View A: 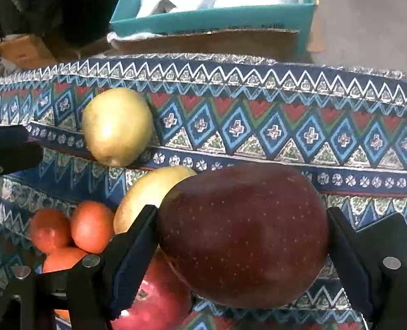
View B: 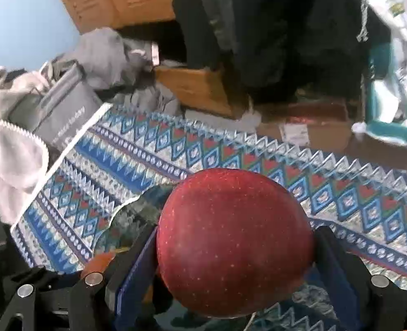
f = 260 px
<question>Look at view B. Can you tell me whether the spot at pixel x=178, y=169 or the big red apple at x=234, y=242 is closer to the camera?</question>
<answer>the big red apple at x=234, y=242</answer>
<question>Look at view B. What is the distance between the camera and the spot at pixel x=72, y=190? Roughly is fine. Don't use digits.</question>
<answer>forty-eight centimetres</answer>
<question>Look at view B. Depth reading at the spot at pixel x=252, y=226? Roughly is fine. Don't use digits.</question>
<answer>nine centimetres</answer>
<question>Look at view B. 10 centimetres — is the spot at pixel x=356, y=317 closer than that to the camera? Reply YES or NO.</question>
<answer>YES</answer>
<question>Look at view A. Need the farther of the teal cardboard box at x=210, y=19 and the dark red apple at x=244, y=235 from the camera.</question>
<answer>the teal cardboard box</answer>
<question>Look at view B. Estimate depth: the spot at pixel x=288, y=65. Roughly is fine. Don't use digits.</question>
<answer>fifty-five centimetres</answer>
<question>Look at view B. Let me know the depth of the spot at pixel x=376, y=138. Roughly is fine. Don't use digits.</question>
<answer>thirty-eight centimetres</answer>
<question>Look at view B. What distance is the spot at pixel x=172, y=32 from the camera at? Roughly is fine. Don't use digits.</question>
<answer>ninety-two centimetres</answer>
